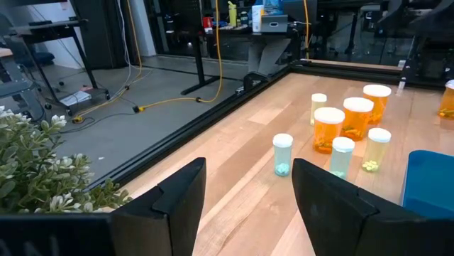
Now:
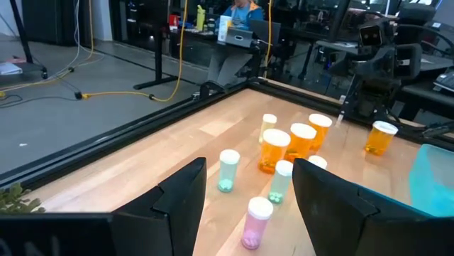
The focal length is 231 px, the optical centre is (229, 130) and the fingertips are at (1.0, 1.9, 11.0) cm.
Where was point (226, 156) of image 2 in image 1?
[279, 141]
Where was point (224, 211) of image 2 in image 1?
[284, 194]
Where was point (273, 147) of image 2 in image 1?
[327, 126]
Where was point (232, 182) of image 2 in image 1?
[288, 165]
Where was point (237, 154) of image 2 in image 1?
[290, 138]
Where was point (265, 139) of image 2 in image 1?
[317, 119]
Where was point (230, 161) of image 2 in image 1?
[284, 146]
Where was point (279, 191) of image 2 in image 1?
[339, 170]
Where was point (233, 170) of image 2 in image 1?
[287, 154]
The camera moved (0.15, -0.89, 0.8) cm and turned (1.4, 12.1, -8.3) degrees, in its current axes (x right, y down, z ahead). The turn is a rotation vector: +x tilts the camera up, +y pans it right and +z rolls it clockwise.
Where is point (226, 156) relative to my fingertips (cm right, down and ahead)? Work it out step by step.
Match in image 1: (279, 141)
Lens distortion: small
Without the rotation = (279, 141) rotated by (-1.4, -12.1, 8.3) degrees = (227, 150)
Parallax in y = 150 - 156 = -6 px, too small to triangulate
Estimated depth ~ 31.1 cm
Right of the camera = (x - centre x) * depth / focal length = (226 - 229) * 31.1 / 231 = -0.4 cm
Down from the camera = (y - centre y) * depth / focal length = (156 - 130) * 31.1 / 231 = 3.5 cm
From the fingertips = (right, down, depth) - fingertips = (-0.4, 3.5, 31.1) - (1.0, 1.9, 11.0) = (-1.4, 1.6, 20.1) cm
If I closed now, would that point be between the fingertips? no
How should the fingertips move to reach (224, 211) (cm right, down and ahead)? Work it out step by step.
Match in image 1: (284, 194)
Lens distortion: small
Without the rotation = (284, 194) rotated by (-1.4, -12.1, 8.3) degrees = (225, 202)
Parallax in y = 202 - 211 = -9 px, too small to triangulate
Estimated depth ~ 30.6 cm
Right of the camera = (x - centre x) * depth / focal length = (224 - 229) * 30.6 / 231 = -0.7 cm
Down from the camera = (y - centre y) * depth / focal length = (211 - 130) * 30.6 / 231 = 10.7 cm
From the fingertips = (right, down, depth) - fingertips = (-0.7, 10.7, 30.6) - (1.0, 1.9, 11.0) = (-1.7, 8.8, 19.6) cm
If I closed now, would that point be between the fingertips? no
